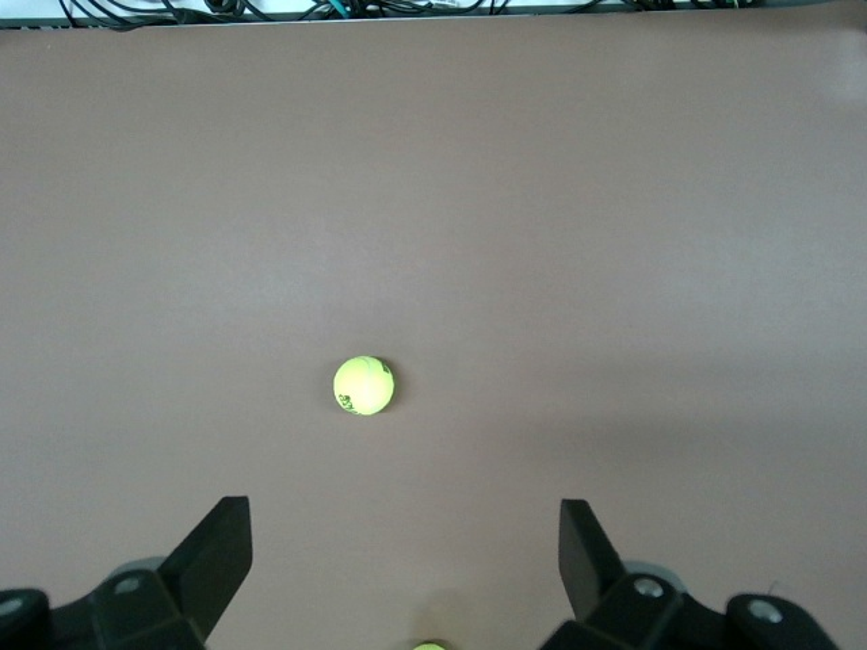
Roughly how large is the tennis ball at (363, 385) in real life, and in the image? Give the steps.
Physical size: about 6.7 cm
Endpoints: (333, 385), (393, 385)
Apparent size = 393 - 333 = 60 px
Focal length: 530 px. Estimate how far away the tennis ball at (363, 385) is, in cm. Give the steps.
Distance from the camera = focal length * physical size / apparent size = 530 * 6.7 / 60 = 59.2 cm
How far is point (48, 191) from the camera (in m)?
0.66
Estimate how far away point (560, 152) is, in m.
0.62
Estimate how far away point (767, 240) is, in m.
0.61
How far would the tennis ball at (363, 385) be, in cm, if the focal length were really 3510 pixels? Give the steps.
Distance from the camera = focal length * physical size / apparent size = 3510 * 6.7 / 60 = 391.9 cm
